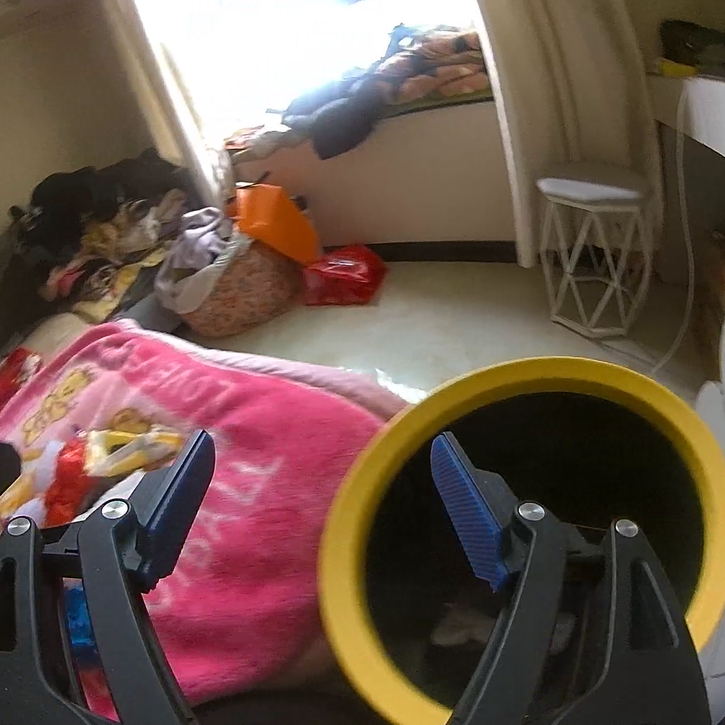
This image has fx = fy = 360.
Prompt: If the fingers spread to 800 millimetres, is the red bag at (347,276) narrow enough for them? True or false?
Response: True

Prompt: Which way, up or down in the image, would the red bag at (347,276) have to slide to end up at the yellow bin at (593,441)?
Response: down

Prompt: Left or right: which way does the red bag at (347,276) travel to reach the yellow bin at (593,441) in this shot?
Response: right

